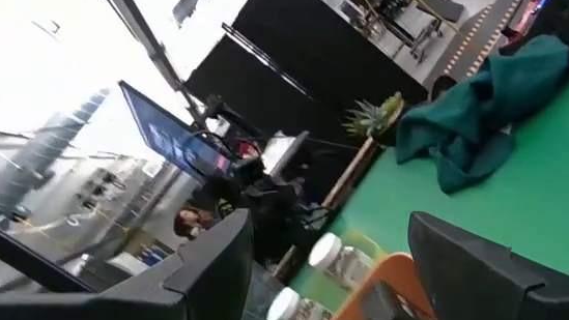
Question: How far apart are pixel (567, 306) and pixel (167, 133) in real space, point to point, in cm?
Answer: 123cm

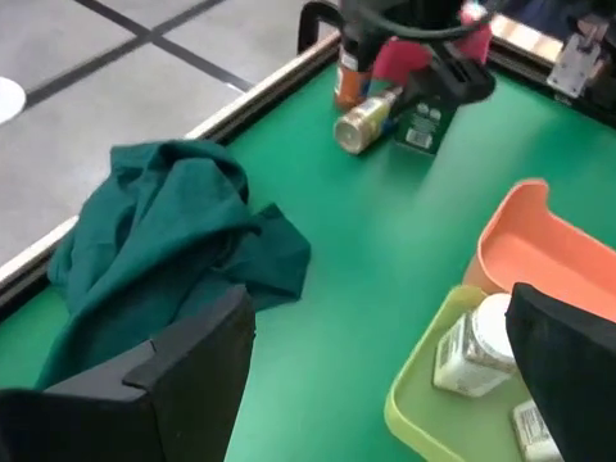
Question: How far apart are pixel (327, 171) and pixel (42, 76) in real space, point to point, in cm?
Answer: 191cm

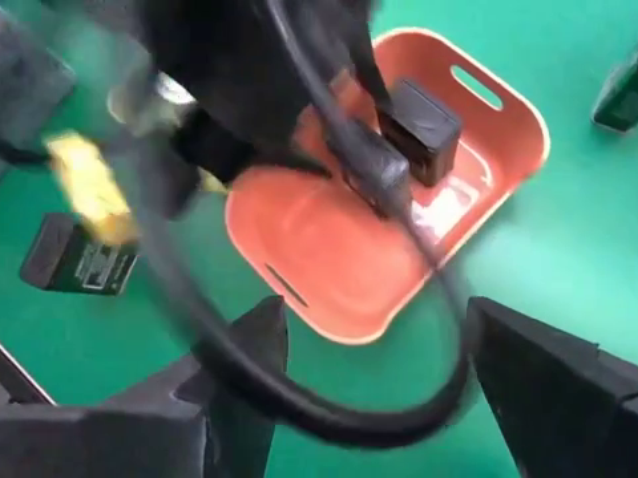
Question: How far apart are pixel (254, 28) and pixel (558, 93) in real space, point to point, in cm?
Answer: 31cm

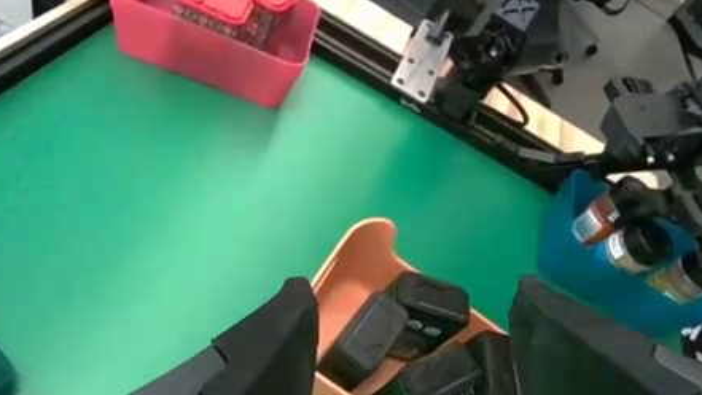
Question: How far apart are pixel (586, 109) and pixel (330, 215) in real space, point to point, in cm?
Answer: 257cm

